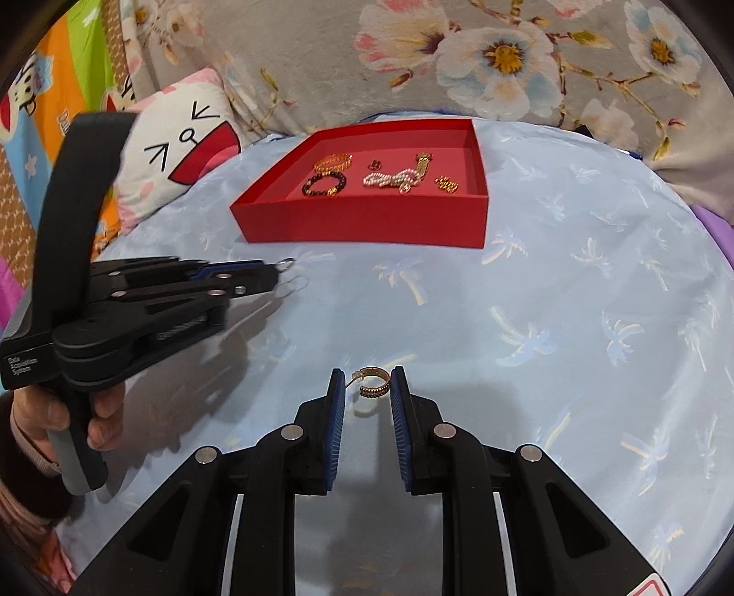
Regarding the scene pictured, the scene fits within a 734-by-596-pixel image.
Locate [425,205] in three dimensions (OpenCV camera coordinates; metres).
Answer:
(0.042, -0.077, 0.199)

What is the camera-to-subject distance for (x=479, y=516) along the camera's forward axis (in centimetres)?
4.6

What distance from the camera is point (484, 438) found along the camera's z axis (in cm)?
12.5

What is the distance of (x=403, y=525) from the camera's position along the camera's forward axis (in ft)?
0.340

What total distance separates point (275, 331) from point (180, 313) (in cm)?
10.6

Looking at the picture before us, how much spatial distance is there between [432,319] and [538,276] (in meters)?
0.093

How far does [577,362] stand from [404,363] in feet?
0.361

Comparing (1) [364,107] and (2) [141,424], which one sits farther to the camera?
(1) [364,107]

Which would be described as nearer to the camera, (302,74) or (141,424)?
(141,424)

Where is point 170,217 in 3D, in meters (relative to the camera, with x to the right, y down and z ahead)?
(-0.370, -0.170, 0.418)

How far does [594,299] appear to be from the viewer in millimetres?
163

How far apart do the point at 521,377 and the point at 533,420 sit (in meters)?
0.027

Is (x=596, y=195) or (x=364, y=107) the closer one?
(x=596, y=195)

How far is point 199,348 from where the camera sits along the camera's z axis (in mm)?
196

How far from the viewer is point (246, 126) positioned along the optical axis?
23.08 inches

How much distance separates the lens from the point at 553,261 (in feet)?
0.640

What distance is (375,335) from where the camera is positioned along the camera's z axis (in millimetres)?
180
